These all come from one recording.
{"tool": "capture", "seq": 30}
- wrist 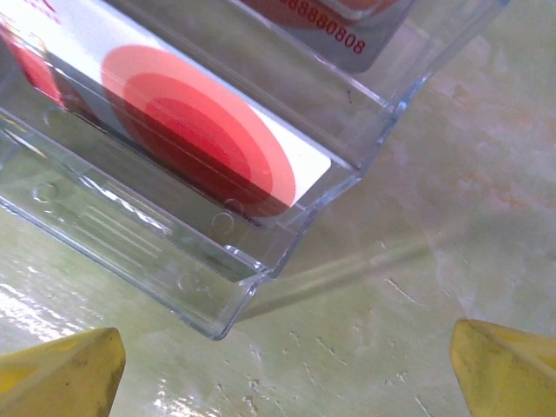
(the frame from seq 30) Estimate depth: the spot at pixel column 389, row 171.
About 14.6 cm from the camera.

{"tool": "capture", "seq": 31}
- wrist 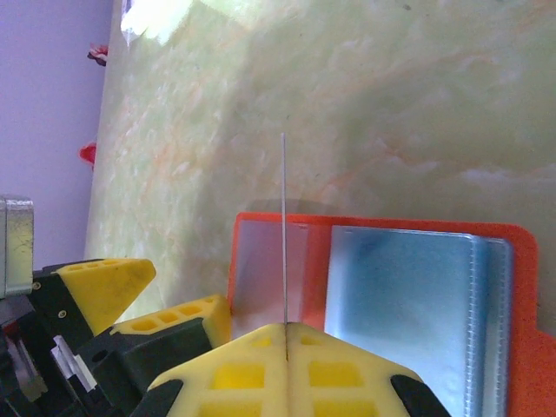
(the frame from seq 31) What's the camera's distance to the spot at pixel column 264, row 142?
20.8 cm from the camera.

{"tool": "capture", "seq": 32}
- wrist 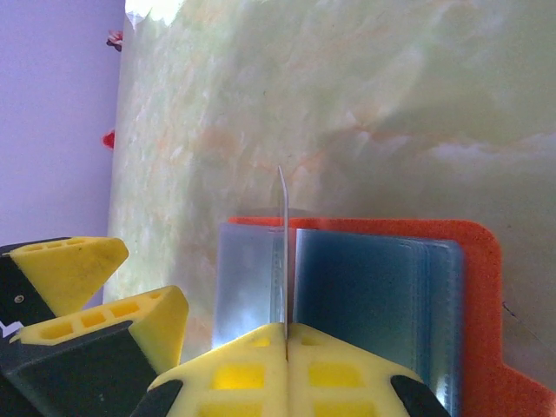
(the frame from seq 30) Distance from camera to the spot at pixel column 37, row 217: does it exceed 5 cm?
yep

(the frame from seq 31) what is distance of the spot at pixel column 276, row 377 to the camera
Somewhere near 6.5 cm.

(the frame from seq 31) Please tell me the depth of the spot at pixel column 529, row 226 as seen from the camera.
Close to 10.5 cm.

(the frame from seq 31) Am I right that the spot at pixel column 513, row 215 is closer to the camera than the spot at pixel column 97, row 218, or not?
yep

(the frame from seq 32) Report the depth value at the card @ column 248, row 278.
Somewhere near 17.2 cm.

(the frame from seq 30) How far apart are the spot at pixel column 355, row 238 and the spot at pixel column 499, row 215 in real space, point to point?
6.9 cm

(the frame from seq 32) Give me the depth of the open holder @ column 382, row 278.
Estimated at 10.2 cm.

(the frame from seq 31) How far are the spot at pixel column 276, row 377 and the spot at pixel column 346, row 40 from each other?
Estimated: 15.9 cm.

